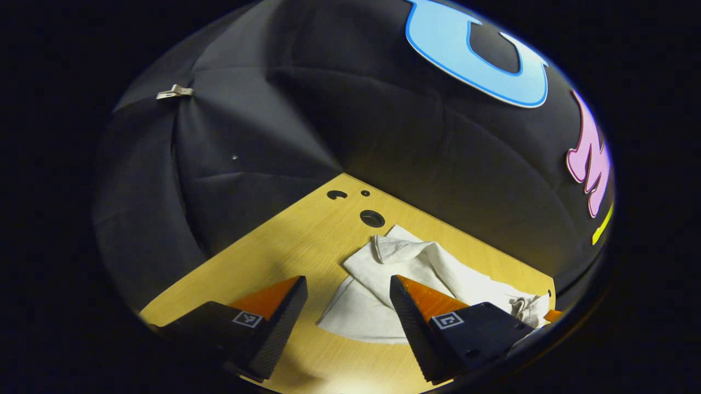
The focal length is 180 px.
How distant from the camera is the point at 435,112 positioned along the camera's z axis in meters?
0.239

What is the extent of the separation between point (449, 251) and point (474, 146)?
244 mm

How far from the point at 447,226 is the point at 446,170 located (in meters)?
0.172

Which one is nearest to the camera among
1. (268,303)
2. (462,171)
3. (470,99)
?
(268,303)

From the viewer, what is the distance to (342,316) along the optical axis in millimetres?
162

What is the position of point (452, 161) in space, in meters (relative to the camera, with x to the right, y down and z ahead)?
(0.195, -0.085, 0.289)

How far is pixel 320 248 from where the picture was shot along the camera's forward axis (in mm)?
248

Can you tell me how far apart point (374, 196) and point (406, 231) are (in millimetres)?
132

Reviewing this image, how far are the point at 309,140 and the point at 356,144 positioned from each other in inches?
4.63

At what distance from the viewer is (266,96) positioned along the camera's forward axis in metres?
0.310

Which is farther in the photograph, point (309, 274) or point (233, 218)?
point (233, 218)

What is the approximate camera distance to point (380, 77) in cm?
23.4

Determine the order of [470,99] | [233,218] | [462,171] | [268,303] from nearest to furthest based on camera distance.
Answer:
1. [268,303]
2. [470,99]
3. [462,171]
4. [233,218]

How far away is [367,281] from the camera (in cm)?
21.2

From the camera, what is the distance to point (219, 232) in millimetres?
450

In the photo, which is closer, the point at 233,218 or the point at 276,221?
the point at 276,221

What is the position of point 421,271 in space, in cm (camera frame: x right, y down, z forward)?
(11.1, 12.5, 23.8)

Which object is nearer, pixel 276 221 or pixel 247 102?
pixel 276 221

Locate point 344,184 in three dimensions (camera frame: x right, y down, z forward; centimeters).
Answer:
(-1.5, -4.7, 43.2)

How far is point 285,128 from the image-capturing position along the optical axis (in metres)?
0.367

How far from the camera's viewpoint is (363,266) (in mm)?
232

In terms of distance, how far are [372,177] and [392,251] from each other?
0.786 feet

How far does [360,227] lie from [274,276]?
180 millimetres
